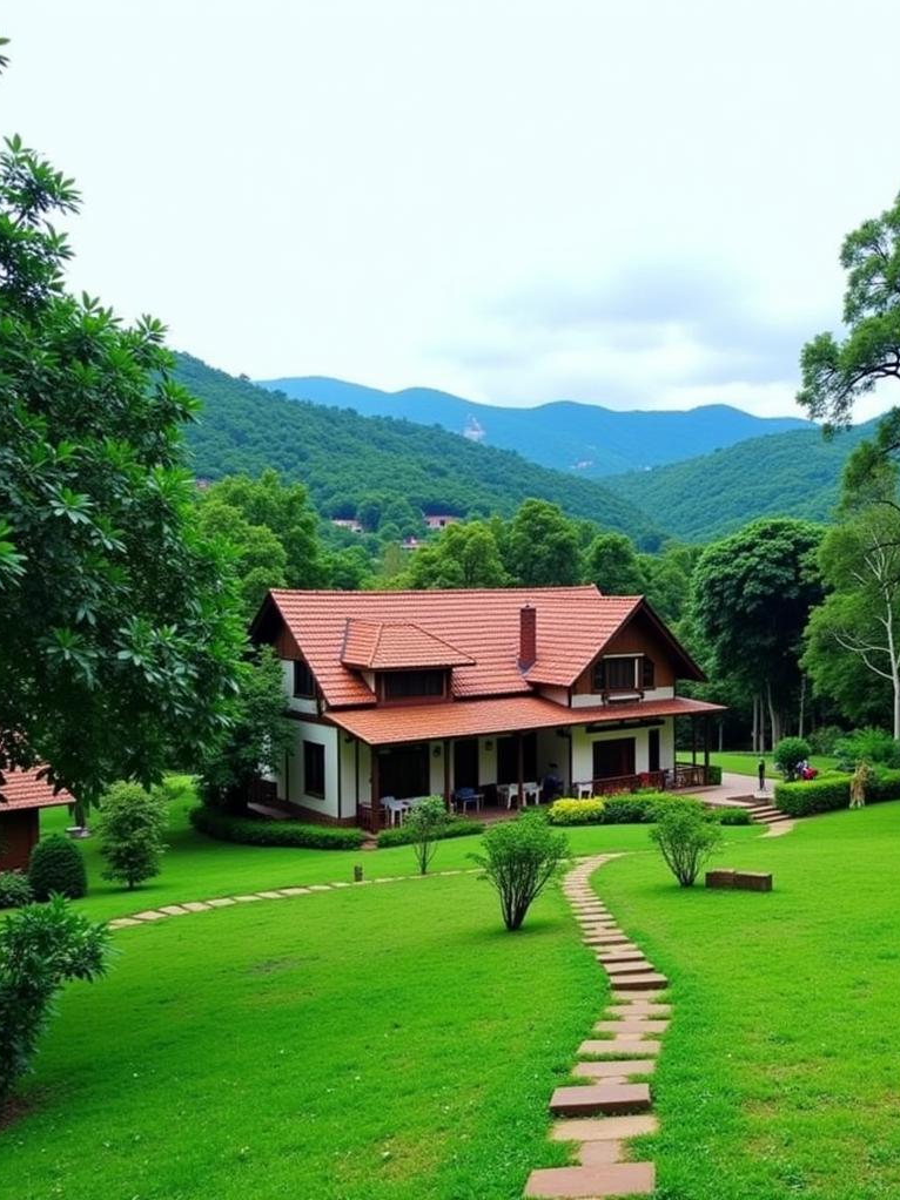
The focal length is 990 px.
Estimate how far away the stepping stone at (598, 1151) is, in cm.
563.7
